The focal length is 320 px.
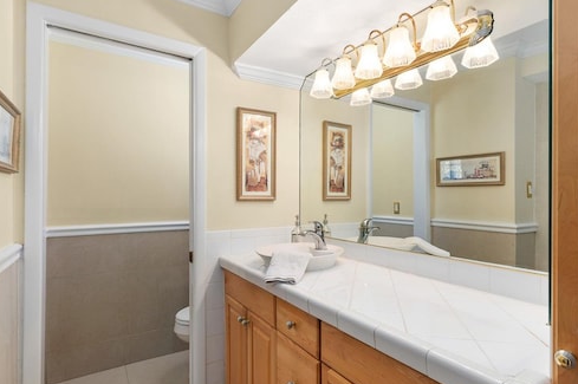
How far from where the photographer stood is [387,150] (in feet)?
5.26

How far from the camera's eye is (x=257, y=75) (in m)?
1.99

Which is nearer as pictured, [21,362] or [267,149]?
[21,362]

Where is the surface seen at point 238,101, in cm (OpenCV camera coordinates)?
(-31, -55, 196)

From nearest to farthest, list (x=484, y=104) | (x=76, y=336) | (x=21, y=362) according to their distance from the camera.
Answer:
(x=484, y=104)
(x=21, y=362)
(x=76, y=336)

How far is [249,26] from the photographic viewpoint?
1698 millimetres

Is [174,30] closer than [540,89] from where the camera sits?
No

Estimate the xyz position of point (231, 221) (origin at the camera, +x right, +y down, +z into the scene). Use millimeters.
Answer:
(-345, 178, 1933)

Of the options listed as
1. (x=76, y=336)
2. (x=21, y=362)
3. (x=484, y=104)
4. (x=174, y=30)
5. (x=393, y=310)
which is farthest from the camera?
(x=76, y=336)

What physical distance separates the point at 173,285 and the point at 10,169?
5.04 feet

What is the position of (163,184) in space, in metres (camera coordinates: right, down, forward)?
(-1.01, -0.06, 2.62)

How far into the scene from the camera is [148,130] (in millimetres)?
2561

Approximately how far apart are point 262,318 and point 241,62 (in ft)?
4.65

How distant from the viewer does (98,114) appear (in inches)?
93.3

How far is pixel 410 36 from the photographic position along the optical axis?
1404 millimetres

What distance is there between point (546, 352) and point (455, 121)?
0.87 metres

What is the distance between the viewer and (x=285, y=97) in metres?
2.11

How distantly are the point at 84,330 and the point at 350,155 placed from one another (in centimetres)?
216

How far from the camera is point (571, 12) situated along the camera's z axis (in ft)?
1.77

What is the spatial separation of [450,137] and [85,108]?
237 centimetres

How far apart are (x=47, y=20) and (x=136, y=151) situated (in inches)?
43.7

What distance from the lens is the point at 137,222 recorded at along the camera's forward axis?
2.48 m

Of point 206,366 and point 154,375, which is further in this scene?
point 154,375
